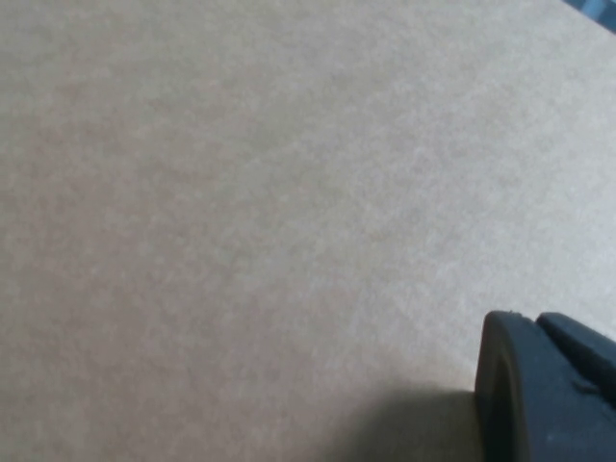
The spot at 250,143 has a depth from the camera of 193 mm.
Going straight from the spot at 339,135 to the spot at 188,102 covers 53 mm.
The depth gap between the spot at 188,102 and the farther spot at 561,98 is 47 mm.
